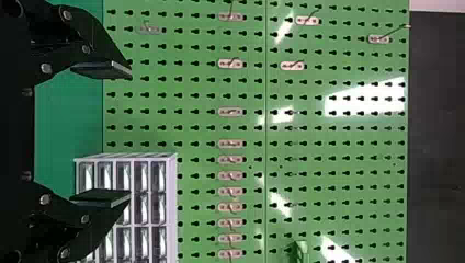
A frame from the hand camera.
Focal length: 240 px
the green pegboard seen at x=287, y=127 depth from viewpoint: 78.4 centimetres
